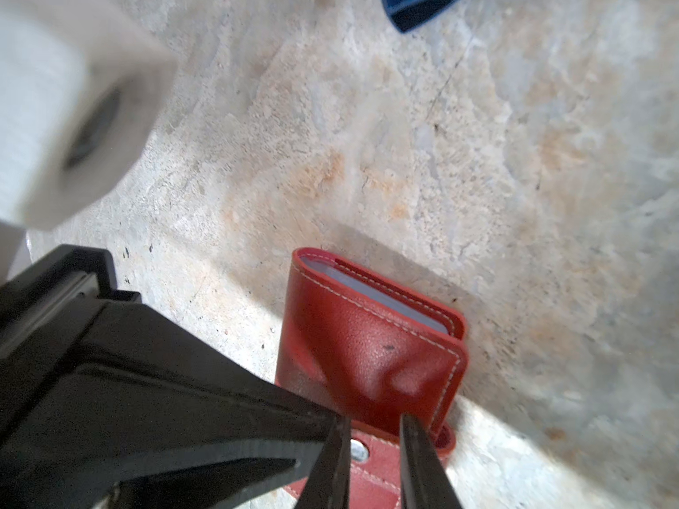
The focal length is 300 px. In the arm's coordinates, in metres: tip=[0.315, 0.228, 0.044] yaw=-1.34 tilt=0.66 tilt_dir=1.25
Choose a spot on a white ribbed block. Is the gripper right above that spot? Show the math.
White ribbed block: pixel (60, 59)
Where the gripper would land: (379, 426)
Gap right in the picture ≈ -0.007 m
Gap up in the picture ≈ 0.082 m
Picture right, in the arm's axes = (cos(yaw), sin(yaw)) = (cos(-1.34), sin(-1.34)) = (0.229, -0.973)
Picture up, in the arm's axes = (-sin(yaw), cos(yaw)) = (0.973, 0.229)
Move = gap right * picture right + gap up * picture up = -0.007 * (0.229, -0.973) + 0.082 * (0.973, 0.229) = (0.078, 0.026) m
Target = tip + move = (0.315, 0.228) + (0.078, 0.026) = (0.393, 0.254) m
Length of the move = sqrt(0.078^2 + 0.026^2) = 0.082 m
Lined up (within 0.02 m)? 0.082 >= 0.02, so no
